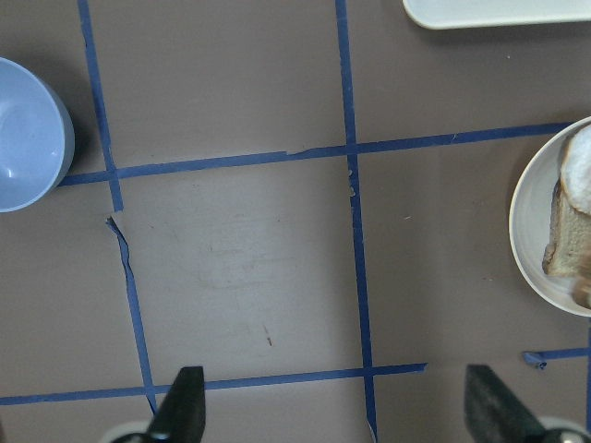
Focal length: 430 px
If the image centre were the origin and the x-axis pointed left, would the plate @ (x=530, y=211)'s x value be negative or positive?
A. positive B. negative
B. negative
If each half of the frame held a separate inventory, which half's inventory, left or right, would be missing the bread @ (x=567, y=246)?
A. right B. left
B. left
